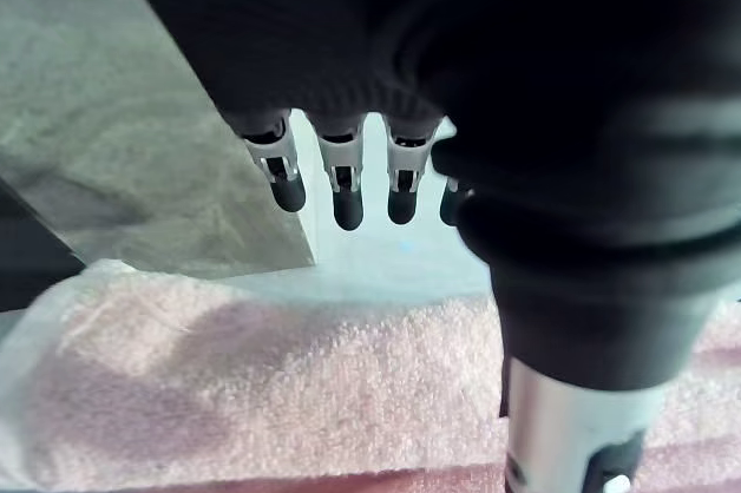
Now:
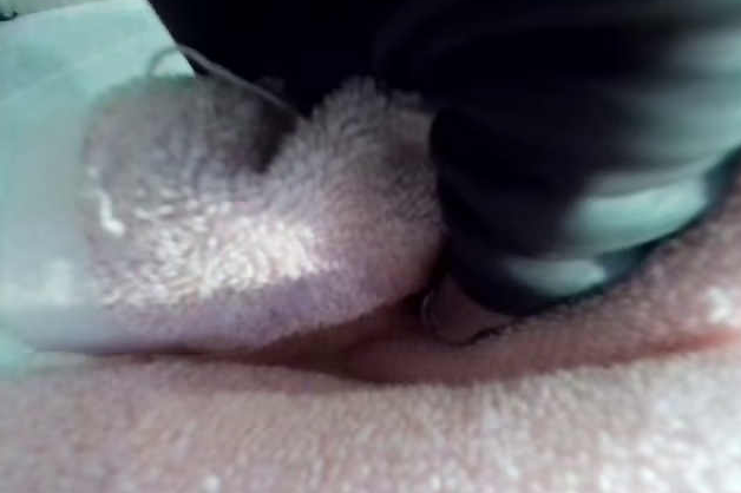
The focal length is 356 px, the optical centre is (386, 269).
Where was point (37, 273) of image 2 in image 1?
out of view
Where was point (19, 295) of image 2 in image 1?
out of view
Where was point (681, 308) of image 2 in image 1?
out of view
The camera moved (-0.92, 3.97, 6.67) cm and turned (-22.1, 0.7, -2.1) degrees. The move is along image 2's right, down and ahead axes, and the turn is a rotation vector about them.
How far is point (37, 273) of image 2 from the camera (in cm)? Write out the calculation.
In image 1: out of view, so can't triangulate
Estimated depth ≈ 6.7 cm
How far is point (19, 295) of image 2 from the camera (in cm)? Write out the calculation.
In image 1: out of view, so can't triangulate
Estimated depth ≈ 6.7 cm
